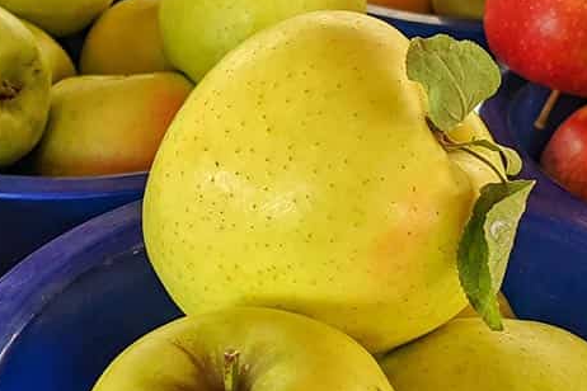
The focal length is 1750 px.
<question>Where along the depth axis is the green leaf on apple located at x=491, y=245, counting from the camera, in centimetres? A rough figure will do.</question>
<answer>42 centimetres or so.</answer>
